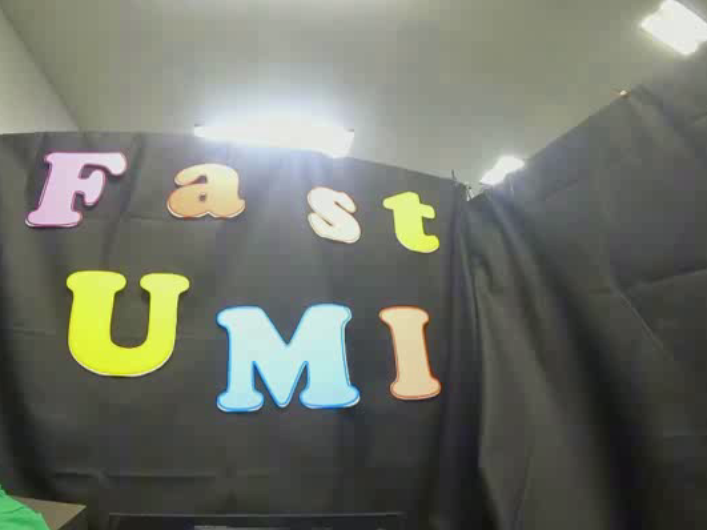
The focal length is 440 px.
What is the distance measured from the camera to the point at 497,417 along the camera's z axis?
3.422ft

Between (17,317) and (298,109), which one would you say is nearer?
(17,317)

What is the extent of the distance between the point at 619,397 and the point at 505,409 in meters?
0.325

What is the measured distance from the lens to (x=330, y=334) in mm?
1131

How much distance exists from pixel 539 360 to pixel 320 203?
0.838m

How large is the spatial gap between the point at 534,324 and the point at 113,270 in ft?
3.827

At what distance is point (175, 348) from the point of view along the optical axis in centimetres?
99.5

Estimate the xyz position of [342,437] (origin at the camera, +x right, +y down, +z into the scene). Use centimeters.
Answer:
(-1.8, 48.5, 100.1)

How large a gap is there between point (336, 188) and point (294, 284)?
0.450 m

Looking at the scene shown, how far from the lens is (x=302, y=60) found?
2477mm

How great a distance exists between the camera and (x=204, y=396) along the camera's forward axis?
946 mm

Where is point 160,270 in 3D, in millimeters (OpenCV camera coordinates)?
(-509, 0, 1090)

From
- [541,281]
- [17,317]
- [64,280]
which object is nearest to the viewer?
[17,317]

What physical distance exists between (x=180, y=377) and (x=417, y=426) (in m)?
0.644

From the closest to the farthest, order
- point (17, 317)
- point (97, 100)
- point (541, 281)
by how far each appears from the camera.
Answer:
1. point (17, 317)
2. point (541, 281)
3. point (97, 100)

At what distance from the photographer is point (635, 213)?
3.185ft

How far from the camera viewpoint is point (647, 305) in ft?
2.864

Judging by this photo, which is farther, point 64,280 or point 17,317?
point 64,280

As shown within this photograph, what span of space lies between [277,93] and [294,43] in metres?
0.488

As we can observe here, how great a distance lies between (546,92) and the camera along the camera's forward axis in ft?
8.411

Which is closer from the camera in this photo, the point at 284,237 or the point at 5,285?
the point at 5,285

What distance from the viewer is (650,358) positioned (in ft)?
2.679

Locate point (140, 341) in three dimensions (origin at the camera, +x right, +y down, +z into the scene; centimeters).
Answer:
(-52.7, 20.0, 97.5)
